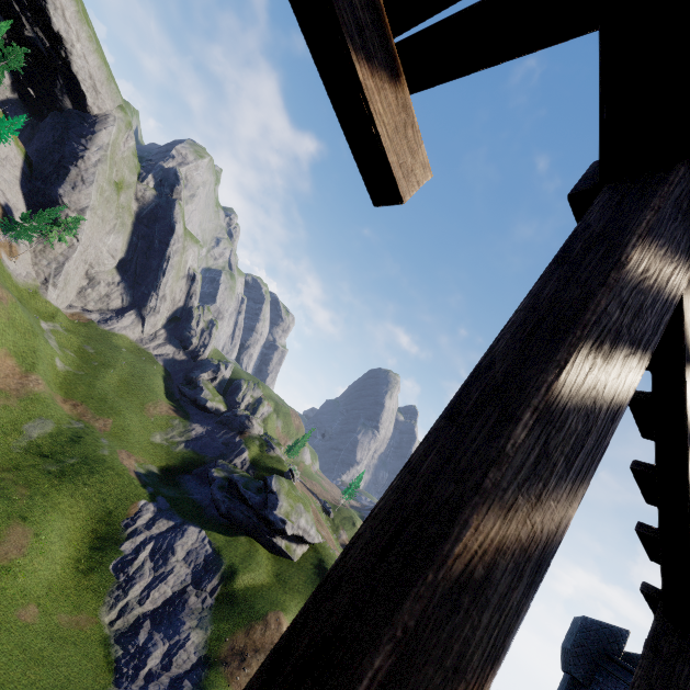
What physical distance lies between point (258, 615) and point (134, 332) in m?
59.2

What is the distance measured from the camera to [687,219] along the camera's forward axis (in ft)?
4.01

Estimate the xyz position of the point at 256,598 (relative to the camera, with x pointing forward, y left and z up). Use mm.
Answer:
(35988, 9166, -26076)

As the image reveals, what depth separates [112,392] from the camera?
2195 inches

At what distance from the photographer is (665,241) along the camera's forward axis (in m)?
1.14

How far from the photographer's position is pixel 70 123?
65.7 m

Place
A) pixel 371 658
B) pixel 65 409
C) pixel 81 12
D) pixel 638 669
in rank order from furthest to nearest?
pixel 81 12
pixel 65 409
pixel 638 669
pixel 371 658

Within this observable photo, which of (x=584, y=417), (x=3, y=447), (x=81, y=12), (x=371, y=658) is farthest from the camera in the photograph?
(x=81, y=12)

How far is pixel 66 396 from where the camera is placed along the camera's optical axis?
159 feet

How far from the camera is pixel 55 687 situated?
841 inches

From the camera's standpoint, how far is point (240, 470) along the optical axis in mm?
54931

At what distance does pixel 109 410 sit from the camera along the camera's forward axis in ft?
169

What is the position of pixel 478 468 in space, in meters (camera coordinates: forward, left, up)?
(0.78, -0.30, -0.28)

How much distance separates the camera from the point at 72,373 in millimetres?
52889

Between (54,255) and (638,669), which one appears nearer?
(638,669)

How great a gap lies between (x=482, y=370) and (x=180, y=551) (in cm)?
4593

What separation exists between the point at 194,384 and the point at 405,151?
8001cm

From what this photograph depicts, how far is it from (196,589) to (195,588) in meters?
0.16

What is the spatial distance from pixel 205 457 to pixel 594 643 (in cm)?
5570

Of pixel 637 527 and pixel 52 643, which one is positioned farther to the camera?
pixel 52 643

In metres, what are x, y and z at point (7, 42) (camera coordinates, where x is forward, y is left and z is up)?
(57.55, 55.63, 49.78)

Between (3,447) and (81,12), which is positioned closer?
(3,447)

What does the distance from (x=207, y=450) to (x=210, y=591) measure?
89.2 ft
